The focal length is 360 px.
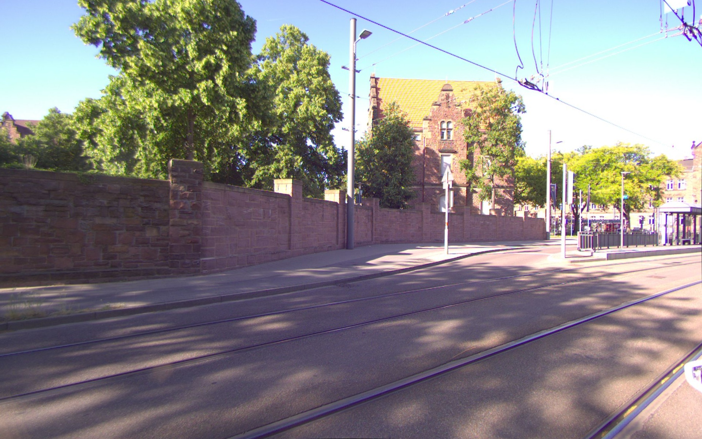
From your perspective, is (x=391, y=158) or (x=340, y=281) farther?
(x=391, y=158)

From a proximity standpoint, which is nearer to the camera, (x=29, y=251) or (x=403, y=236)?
(x=29, y=251)

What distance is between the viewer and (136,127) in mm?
14970

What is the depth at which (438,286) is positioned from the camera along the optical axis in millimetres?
8763

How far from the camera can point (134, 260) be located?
8.43 metres

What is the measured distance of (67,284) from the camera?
24.1 ft

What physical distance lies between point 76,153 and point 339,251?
213 feet

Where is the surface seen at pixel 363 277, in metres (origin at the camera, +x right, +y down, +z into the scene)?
(0.26, 1.45, 9.78)

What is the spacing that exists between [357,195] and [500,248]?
9723mm

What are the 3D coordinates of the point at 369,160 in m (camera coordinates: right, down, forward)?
(1.13, -4.26, 26.08)

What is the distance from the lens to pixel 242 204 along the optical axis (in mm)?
10650

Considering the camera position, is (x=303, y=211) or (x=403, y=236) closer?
(x=303, y=211)

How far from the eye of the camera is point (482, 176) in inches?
1500

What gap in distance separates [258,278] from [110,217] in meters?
3.55

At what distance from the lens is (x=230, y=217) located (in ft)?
33.4

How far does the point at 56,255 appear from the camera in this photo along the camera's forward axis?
300 inches

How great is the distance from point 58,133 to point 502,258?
243ft

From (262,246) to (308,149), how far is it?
23.4 m

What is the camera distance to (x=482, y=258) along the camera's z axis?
600 inches

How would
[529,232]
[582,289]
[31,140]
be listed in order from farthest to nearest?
1. [31,140]
2. [529,232]
3. [582,289]

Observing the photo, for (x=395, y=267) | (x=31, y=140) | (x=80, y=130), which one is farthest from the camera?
(x=31, y=140)

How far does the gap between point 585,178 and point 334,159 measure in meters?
38.4

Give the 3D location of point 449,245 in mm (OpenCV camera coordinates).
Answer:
(5357, 1273, 20160)
